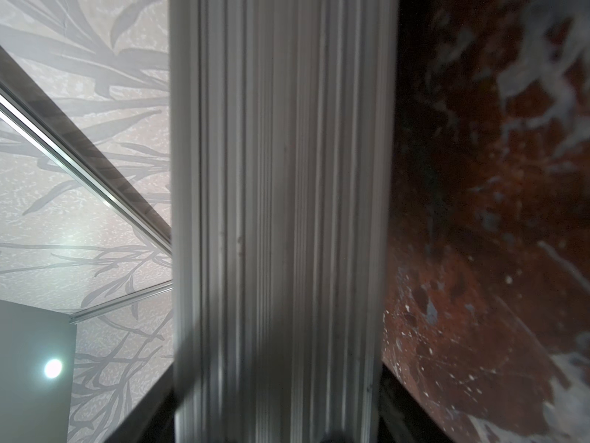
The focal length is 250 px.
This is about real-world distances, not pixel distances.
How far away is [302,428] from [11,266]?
962mm

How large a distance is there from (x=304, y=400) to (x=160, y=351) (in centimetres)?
106.5

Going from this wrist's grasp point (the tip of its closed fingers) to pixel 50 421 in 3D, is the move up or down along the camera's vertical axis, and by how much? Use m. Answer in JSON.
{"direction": "down", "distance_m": 0.568}

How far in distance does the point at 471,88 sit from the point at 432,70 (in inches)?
0.71

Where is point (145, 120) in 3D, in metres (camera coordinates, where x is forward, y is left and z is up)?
(0.453, 0.286, 0.178)

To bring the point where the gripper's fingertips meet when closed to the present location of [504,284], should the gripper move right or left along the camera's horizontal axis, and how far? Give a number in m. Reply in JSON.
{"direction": "right", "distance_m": 0.080}

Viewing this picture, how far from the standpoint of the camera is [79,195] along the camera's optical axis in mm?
528

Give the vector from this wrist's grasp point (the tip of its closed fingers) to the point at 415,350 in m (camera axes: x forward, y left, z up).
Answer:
(0.080, -0.088, -0.030)

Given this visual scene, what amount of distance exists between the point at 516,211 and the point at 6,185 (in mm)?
741

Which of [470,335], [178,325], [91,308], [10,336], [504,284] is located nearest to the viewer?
[178,325]

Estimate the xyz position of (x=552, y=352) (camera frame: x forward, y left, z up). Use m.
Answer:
(0.084, -0.079, -0.038)

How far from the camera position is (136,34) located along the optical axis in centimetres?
34.7

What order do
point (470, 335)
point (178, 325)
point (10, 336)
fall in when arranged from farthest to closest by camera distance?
point (10, 336)
point (470, 335)
point (178, 325)

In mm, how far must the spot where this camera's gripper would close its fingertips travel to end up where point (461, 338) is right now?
90

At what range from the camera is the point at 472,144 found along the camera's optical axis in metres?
0.089

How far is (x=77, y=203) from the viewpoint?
21.36 inches

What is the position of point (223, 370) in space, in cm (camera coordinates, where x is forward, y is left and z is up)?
(7.1, 2.1, -4.0)

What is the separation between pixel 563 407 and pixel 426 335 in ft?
0.231

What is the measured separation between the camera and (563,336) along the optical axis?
0.079m

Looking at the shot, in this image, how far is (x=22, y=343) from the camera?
745mm

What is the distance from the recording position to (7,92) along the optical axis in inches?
12.56

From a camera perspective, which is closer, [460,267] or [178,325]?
[178,325]

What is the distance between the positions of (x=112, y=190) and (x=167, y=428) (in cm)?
59.2

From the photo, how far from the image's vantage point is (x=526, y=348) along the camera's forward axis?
9.2cm

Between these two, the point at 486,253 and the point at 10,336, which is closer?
the point at 486,253

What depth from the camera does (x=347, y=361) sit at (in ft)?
0.240

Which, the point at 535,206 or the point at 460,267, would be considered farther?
the point at 460,267
